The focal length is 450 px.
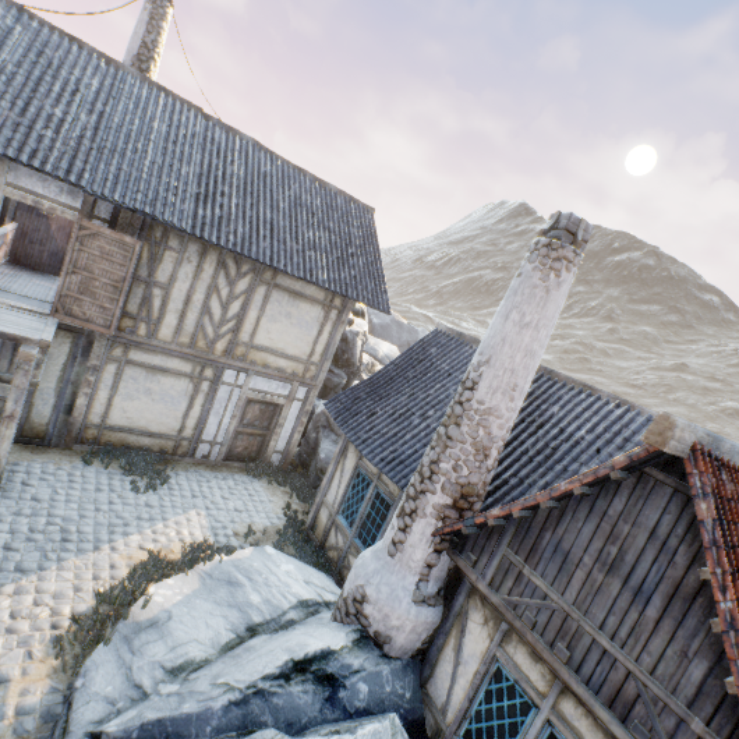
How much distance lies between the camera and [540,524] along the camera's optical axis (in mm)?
5401

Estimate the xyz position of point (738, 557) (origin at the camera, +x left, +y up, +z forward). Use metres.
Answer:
(-3.42, -1.73, 3.93)

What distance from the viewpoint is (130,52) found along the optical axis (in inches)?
551

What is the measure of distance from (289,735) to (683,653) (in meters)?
4.28

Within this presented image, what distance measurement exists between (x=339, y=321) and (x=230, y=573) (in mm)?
7353

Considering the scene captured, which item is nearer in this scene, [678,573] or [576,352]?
[678,573]

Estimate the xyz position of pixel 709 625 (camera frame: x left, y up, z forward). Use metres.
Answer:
(-3.08, -2.31, 3.85)

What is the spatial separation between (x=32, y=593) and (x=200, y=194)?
857cm

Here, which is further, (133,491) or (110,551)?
(133,491)

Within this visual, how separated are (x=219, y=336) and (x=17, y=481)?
5105 mm

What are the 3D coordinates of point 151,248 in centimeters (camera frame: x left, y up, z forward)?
(491, 273, 1043)

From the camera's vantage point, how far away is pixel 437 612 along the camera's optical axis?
21.1 ft

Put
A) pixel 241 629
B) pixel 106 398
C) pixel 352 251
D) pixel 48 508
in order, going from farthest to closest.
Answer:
1. pixel 352 251
2. pixel 106 398
3. pixel 48 508
4. pixel 241 629

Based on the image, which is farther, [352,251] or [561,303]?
[352,251]

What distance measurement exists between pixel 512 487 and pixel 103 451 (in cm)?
967

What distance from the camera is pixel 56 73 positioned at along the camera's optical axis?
33.2ft

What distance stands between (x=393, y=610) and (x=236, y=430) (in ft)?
26.0

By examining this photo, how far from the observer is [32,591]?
22.9 feet

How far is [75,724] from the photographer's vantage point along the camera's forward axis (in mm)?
5031

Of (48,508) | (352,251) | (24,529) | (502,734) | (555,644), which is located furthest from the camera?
(352,251)

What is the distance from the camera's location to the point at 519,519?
18.4ft

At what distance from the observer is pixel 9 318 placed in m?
8.92

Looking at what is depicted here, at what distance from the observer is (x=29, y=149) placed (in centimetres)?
872
